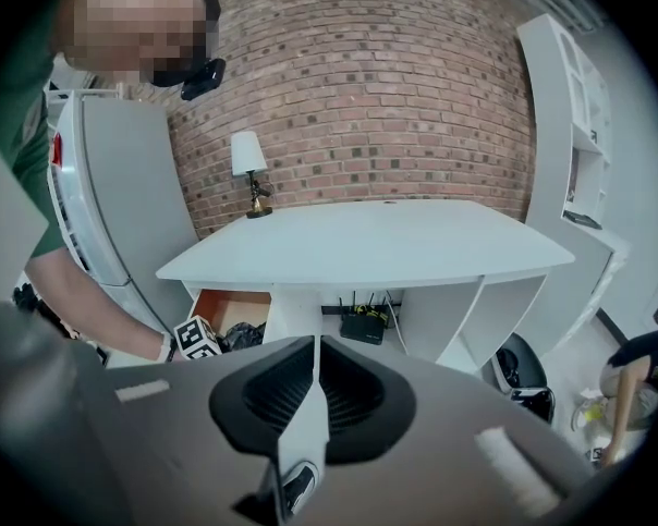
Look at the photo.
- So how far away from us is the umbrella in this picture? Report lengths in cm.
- I can't tell, because I don't see any umbrella.
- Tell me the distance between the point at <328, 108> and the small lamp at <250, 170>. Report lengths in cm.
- approximately 44.5 centimeters
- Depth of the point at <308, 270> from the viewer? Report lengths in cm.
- approximately 30.2 centimeters
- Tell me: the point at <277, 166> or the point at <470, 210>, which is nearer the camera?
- the point at <470, 210>
